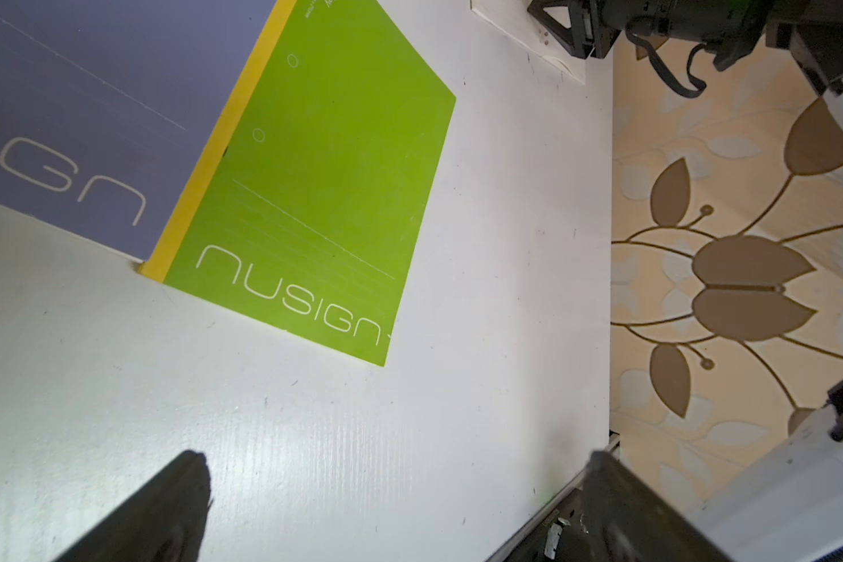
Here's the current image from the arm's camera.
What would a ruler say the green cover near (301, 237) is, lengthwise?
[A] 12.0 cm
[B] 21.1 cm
[B] 21.1 cm
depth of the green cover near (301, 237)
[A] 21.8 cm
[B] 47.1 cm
[A] 21.8 cm
